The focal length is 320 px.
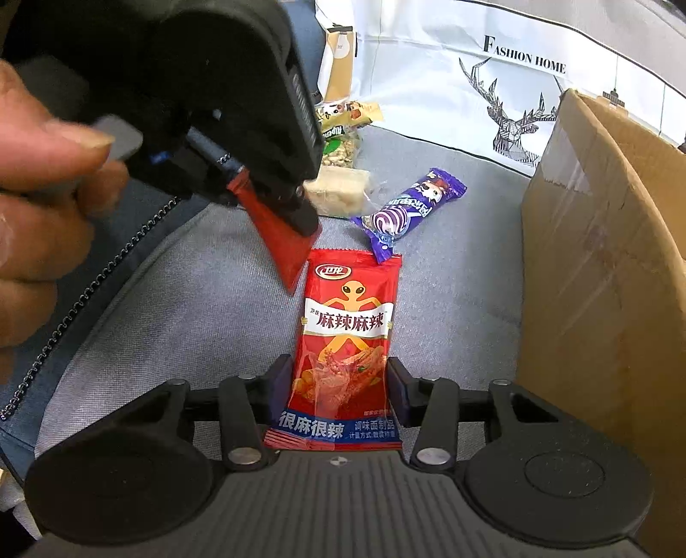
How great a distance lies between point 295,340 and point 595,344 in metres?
0.153

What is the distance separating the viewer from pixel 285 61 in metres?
0.078

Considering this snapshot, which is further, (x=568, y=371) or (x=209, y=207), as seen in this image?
(x=209, y=207)

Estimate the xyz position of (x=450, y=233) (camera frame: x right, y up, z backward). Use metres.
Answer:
(0.090, 0.043, -0.244)

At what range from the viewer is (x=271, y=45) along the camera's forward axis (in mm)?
68

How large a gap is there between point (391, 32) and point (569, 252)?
0.432 m

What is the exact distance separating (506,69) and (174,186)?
0.463 m

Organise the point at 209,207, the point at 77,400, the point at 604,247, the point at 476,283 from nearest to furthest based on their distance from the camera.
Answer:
1. the point at 604,247
2. the point at 77,400
3. the point at 476,283
4. the point at 209,207

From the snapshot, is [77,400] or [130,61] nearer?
[130,61]

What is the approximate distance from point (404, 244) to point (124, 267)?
207 mm

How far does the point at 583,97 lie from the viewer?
16.5 centimetres

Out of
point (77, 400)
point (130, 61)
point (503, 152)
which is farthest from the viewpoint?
point (503, 152)

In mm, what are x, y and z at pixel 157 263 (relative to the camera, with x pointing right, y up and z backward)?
(-135, 18, -211)

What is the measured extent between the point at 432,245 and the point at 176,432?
0.708 ft

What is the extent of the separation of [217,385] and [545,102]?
51.2 cm

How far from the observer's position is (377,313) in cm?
17.6

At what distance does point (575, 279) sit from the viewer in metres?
0.128

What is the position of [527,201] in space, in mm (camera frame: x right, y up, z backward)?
(174, 79, -253)

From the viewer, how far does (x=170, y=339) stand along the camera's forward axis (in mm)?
179

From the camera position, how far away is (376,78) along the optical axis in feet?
1.356

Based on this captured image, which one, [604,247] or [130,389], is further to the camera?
[130,389]

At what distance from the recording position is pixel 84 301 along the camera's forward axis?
6.36 inches

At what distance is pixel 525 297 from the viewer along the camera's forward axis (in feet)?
0.658
